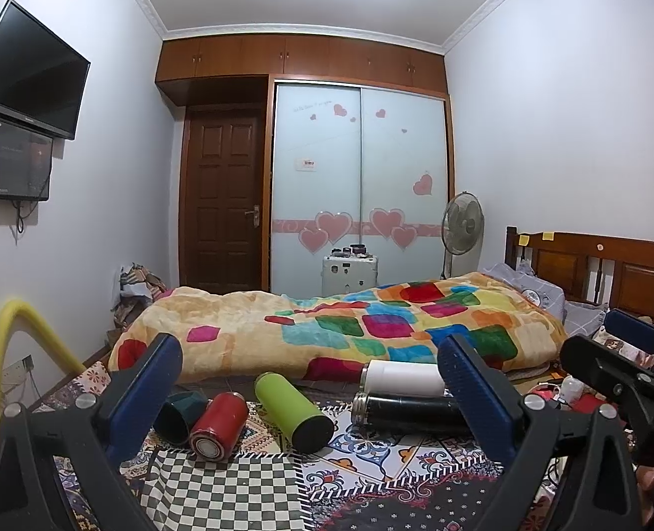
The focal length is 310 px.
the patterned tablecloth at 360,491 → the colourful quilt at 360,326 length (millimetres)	678
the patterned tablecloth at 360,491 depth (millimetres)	295
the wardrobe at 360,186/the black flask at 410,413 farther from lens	wardrobe
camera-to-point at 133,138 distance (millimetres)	1808
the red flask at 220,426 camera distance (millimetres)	346
